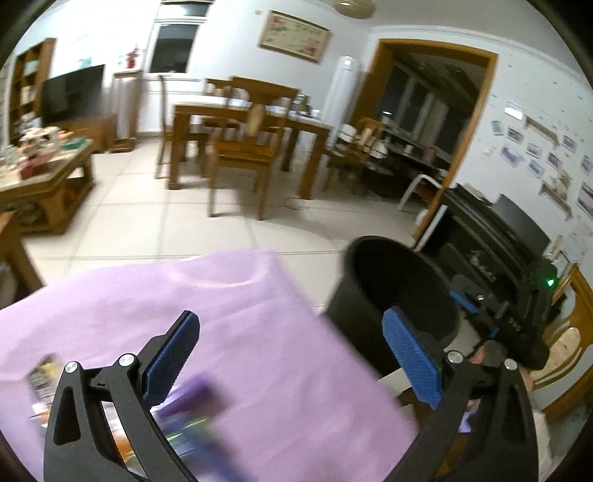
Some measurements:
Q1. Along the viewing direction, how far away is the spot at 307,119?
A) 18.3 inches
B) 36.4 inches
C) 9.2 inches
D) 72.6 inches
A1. D) 72.6 inches

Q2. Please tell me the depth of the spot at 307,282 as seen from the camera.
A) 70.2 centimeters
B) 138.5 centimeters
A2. B) 138.5 centimeters

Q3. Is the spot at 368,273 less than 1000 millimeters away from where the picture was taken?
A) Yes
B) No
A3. A) Yes

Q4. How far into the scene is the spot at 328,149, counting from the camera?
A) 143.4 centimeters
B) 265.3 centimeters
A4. B) 265.3 centimeters

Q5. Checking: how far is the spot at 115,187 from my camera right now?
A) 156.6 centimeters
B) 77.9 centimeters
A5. A) 156.6 centimeters

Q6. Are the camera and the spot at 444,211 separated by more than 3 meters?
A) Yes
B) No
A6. B) No

